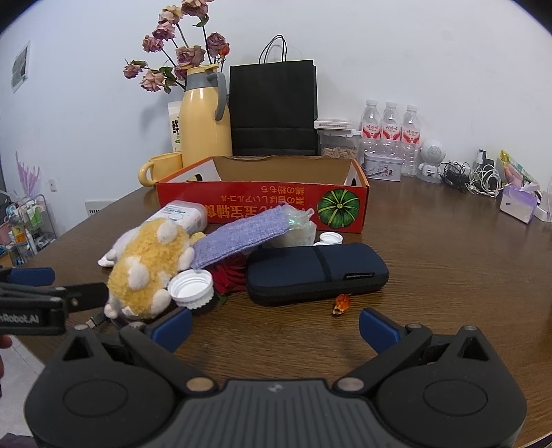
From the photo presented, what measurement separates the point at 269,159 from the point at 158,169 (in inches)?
12.10

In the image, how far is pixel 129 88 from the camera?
777mm

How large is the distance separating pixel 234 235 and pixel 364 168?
55.1 cm

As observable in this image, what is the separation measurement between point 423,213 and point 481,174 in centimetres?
41.2

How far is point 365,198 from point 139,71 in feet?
2.638

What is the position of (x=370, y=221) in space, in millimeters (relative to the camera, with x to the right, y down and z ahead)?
(154, -45, 401)

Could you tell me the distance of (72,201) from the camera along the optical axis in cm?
115.1

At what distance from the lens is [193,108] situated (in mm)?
545

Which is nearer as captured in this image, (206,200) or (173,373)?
(173,373)

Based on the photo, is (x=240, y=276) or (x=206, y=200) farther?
(x=206, y=200)

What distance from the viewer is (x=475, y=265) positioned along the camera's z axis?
0.904 ft

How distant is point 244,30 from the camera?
1.996 feet

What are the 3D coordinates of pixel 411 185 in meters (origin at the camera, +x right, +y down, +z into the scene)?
(0.362, -0.169, 0.606)

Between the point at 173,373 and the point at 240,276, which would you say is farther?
the point at 240,276

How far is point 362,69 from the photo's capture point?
0.609m

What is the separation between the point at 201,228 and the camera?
344 millimetres

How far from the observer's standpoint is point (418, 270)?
276 mm
